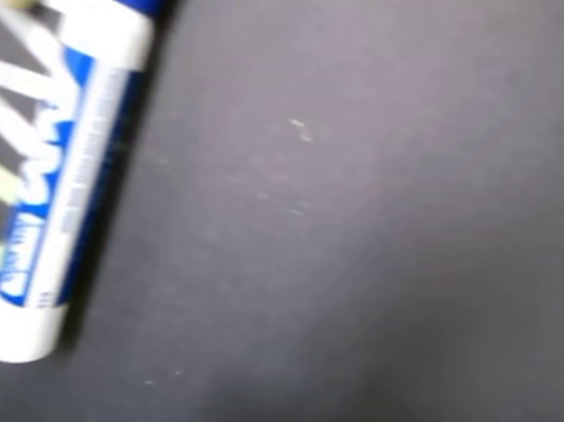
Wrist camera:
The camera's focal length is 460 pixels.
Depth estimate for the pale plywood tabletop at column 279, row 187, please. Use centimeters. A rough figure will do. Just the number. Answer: not in the image
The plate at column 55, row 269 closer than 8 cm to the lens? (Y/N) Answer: not found
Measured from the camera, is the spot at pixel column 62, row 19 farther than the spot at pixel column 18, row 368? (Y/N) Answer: N
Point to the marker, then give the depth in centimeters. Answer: column 58, row 189, 11 cm
